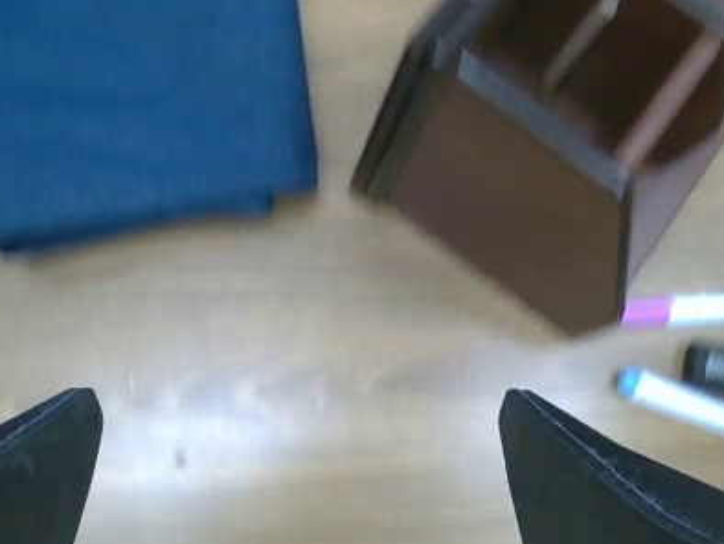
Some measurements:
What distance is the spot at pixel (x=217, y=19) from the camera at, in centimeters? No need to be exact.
35 cm.

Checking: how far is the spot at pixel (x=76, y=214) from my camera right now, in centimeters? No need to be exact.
31 cm.

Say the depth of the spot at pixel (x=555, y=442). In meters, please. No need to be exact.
0.12 m.

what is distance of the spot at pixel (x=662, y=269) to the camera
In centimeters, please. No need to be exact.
38 cm.

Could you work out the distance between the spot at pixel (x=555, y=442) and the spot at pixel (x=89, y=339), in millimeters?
276 mm.

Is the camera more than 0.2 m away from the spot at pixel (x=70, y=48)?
Yep.

